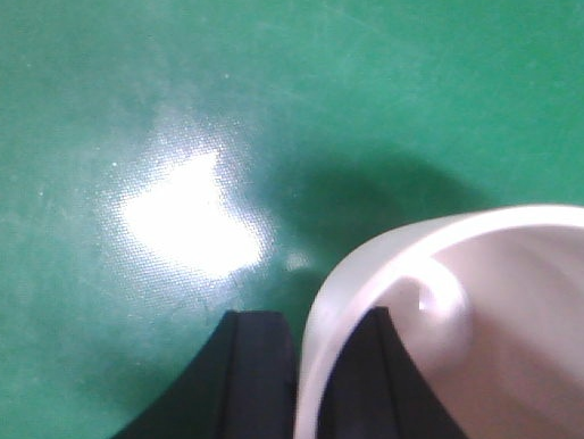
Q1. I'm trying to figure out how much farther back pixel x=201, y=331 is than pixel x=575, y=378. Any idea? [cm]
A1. 6.7 centimeters

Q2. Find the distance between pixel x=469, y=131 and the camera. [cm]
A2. 19.1 centimeters

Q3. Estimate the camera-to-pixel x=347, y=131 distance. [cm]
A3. 19.1 centimeters

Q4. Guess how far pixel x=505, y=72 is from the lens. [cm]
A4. 19.1 centimeters

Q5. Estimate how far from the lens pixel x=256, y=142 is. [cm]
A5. 19.2 centimeters

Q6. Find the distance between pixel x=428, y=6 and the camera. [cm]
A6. 19.1 centimeters

